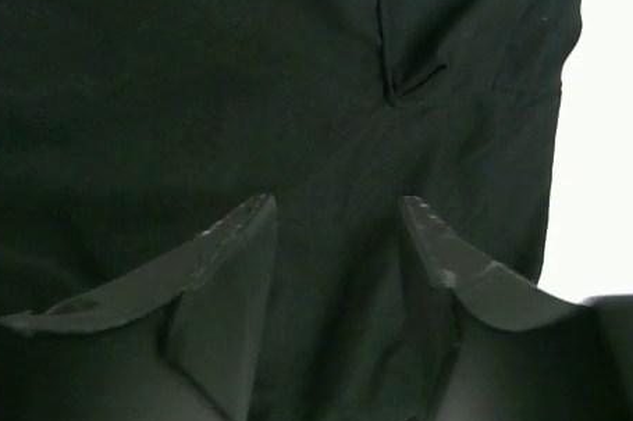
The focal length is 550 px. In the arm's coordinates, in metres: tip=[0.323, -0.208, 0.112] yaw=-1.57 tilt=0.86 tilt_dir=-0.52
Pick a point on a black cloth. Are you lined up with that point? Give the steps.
Black cloth: at (139, 64)
Spot straight below the gripper: (262, 165)
Offset right in the picture ≈ -0.040 m
Offset up in the picture ≈ 0.039 m
Picture right, in the arm's axes = (cos(yaw), sin(yaw)) = (cos(-1.57), sin(-1.57)) = (0.001, -1.000)
Picture up, in the arm's axes = (-sin(yaw), cos(yaw)) = (1.000, 0.001)
Move = offset right · picture right + offset up · picture up = -0.040 · (0.001, -1.000) + 0.039 · (1.000, 0.001) = (0.039, 0.040) m
New position = tip + move = (0.323, -0.208) + (0.039, 0.040) = (0.362, -0.168) m
Distance to move = √(0.039² + 0.040²) = 0.056 m
Lined up (within 0.02 m)? 0.056 ≥ 0.02, so no
